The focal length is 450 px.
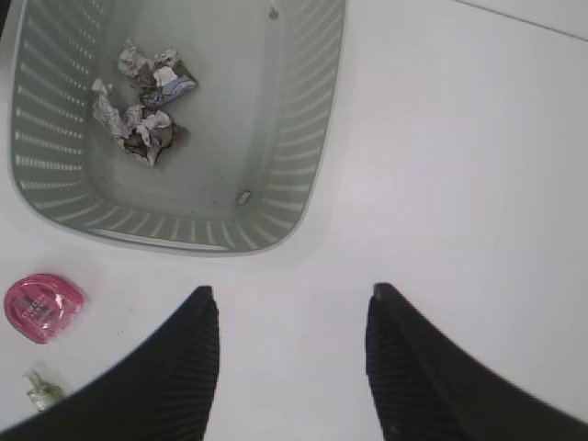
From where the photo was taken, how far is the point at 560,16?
387mm

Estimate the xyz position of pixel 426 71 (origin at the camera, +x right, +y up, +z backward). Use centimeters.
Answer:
(10.4, 10.5, -36.0)

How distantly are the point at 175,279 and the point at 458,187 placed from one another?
22.9 centimetres

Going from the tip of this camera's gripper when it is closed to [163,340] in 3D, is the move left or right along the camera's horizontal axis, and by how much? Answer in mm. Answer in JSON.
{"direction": "left", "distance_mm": 25}

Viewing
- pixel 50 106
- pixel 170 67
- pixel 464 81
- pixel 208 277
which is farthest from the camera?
pixel 464 81

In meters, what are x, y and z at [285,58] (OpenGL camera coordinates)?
(-0.008, 0.105, -0.328)

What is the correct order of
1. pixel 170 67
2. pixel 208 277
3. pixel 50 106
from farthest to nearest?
pixel 208 277, pixel 170 67, pixel 50 106

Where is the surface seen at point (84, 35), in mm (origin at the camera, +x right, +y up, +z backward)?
(-131, 105, -284)

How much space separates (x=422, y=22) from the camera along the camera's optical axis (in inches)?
14.20

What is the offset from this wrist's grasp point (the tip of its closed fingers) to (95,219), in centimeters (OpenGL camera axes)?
(-11.0, 1.7, -13.0)

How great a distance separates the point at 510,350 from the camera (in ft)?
1.21

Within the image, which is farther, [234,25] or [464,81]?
[464,81]

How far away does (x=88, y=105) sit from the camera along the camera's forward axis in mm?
298

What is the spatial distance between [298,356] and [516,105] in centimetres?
26.9

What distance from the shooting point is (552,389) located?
37.4cm

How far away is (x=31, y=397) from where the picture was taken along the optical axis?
0.941 ft

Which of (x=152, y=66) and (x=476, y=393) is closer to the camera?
(x=476, y=393)

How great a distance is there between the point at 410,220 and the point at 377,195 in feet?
0.11

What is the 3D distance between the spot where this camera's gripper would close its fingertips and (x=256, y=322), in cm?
21.4

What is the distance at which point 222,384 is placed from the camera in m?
0.32

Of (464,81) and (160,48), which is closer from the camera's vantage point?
(160,48)

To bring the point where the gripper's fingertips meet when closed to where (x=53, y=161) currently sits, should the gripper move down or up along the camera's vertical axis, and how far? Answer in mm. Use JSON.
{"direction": "up", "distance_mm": 49}

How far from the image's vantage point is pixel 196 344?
0.307 ft

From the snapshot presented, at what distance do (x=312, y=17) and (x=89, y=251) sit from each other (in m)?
0.21

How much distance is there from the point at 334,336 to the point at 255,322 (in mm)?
61

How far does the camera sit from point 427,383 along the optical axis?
75mm

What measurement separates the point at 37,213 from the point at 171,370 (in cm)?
16.7
